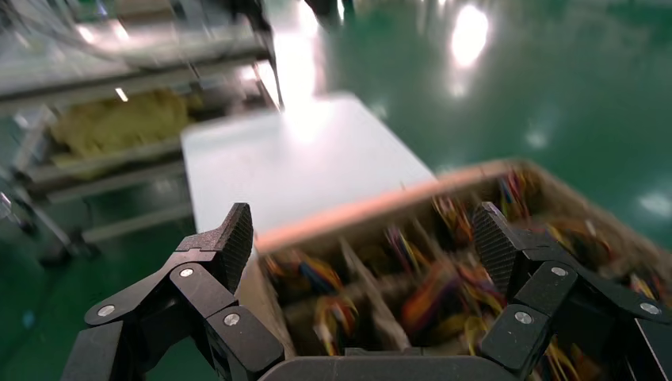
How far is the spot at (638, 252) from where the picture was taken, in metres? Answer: 0.362 m or so.
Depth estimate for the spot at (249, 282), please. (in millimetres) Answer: Close to 335 mm.
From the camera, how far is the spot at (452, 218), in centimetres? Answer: The camera is 39.6 cm from the spot at (452, 218).
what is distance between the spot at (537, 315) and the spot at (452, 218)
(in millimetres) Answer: Approximately 327 mm.
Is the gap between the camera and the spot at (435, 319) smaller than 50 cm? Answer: yes
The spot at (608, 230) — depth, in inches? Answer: 15.2 in, roughly.
